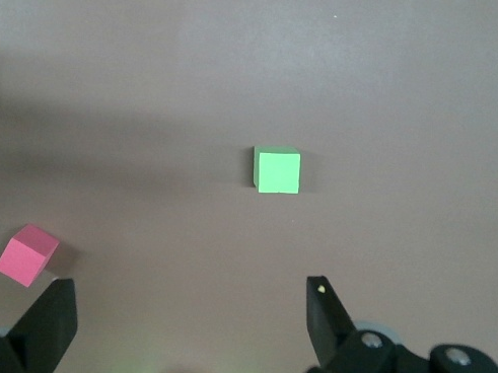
hmm, the green cube seen at (275, 162)... left of my hand or right?
Answer: Right
By how much should the gripper move forward to bring its tips level with the green cube seen at (275, 162)? Don't use digits.
Answer: Forty centimetres
